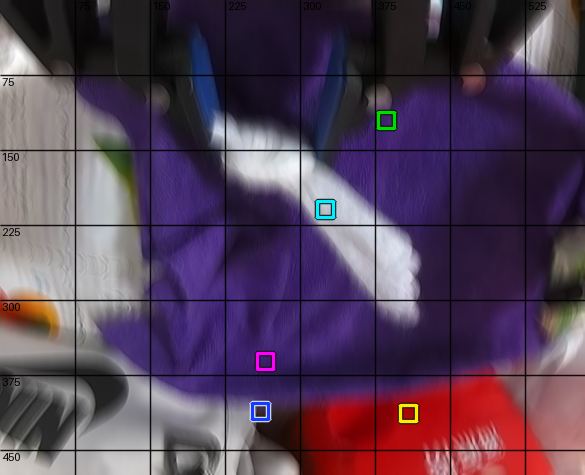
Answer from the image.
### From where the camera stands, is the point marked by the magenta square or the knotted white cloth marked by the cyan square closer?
the knotted white cloth marked by the cyan square

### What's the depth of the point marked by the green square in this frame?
135 millimetres

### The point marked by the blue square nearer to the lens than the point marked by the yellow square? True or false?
false

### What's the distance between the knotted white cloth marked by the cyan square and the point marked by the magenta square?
116 millimetres

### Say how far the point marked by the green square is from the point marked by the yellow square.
212 millimetres

